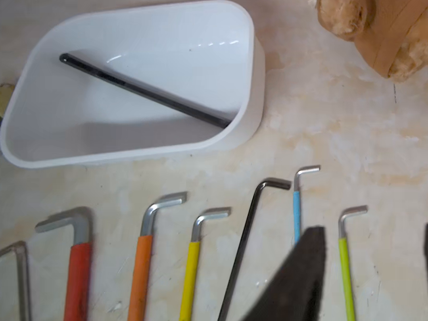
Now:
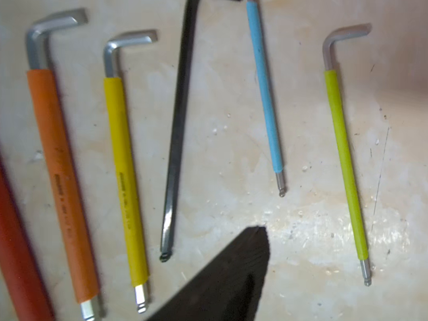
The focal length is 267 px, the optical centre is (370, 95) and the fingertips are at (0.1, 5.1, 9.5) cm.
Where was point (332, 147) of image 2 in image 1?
[340, 297]
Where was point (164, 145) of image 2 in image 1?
[219, 295]
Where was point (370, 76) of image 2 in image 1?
[367, 242]
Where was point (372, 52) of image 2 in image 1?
[369, 225]
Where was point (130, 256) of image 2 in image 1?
out of view
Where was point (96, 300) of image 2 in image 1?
out of view
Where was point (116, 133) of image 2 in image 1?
[187, 285]
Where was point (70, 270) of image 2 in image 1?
out of view
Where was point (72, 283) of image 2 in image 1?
out of view
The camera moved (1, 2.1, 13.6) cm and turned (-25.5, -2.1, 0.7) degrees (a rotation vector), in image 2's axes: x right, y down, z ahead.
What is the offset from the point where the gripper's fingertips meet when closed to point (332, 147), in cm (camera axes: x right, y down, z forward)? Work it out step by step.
In image 1: (340, 297)
Lens distortion: small
Corrected for the turn = (340, 297) rotated by (25.5, 2.1, -0.7) degrees = (356, 150)
Disparity in x = 356 - 332 = 24 px
Pixels from centre = 356 - 370 = -14 px
Depth = (focal length * move right - pixels from centre * move ahead) / disparity = (267 * 1 - (-14) * 13.6) / 24 = (267 - (-190.4)) / 24 = 457.4 / 24 = 19.1 cm
Right of the camera ~ -2.7 cm
Down from the camera ~ 3.5 cm
From the fingertips = (right, down, depth) - fingertips = (-2.7, 3.5, 19.1) - (0.1, 5.1, 9.5) = (-2.8, -1.6, 9.6) cm
If I closed now, would that point be between the fingertips? no
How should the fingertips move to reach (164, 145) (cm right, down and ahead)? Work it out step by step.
In image 1: (219, 295)
Lens distortion: small
Corrected for the turn = (219, 295) rotated by (25.5, 2.1, -0.7) degrees = (259, 148)
Disparity in x = 259 - 164 = 95 px
Pixels from centre = 259 - 370 = -111 px
Depth = (focal length * move right - pixels from centre * move ahead) / disparity = (267 * 1 - (-111) * 13.6) / 95 = (267 - (-1509.6)) / 95 = 1776.6 / 95 = 18.7 cm
Right of the camera ~ -14.5 cm
Down from the camera ~ 3.2 cm
From the fingertips = (right, down, depth) - fingertips = (-14.5, 3.2, 18.7) - (0.1, 5.1, 9.5) = (-14.6, -1.9, 9.2) cm
If I closed now, would that point be between the fingertips? no
